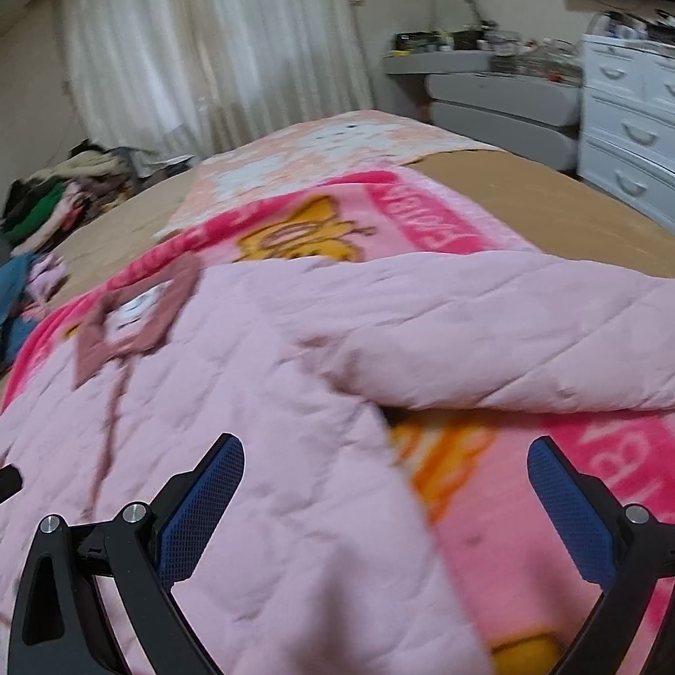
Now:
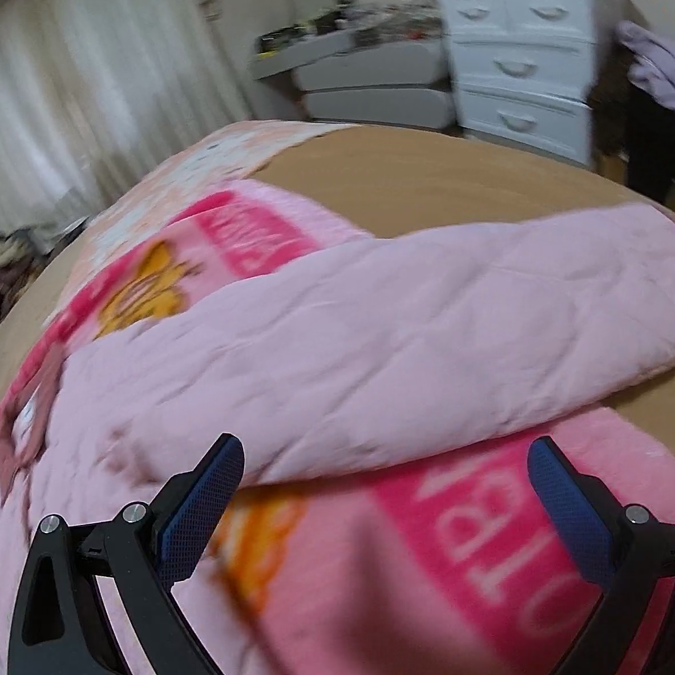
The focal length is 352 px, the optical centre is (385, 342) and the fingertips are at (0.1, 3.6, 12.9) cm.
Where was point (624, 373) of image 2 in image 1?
out of view
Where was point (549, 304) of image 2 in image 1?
[673, 335]
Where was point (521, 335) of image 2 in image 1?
[657, 348]
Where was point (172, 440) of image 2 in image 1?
[405, 354]
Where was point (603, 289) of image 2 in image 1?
out of view
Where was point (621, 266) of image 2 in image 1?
out of view
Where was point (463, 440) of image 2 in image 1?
[620, 404]
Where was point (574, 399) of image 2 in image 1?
out of view
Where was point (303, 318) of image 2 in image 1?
[512, 295]
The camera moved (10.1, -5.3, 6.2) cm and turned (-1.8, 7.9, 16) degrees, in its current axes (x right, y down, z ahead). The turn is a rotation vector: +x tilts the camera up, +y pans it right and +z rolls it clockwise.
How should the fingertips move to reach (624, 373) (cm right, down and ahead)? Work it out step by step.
Match in image 1: out of view, so can't triangulate
Estimated depth ≈ 15.5 cm
Right of the camera ≈ 12.7 cm
Down from the camera ≈ 1.7 cm
Offset = (right, down, depth) - fingertips = (12.7, 1.7, 15.5) - (0.1, 3.6, 12.9) = (12.6, -1.9, 2.6) cm
Between the fingers? no
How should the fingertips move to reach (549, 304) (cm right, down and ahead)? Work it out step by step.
Match in image 1: (673, 335)
Lens distortion: too large to triangulate
Estimated depth ≈ 18.6 cm
Right of the camera ≈ 9.4 cm
Down from the camera ≈ -2.1 cm
Offset = (right, down, depth) - fingertips = (9.4, -2.1, 18.6) - (0.1, 3.6, 12.9) = (9.3, -5.7, 5.7) cm
Between the fingers? no
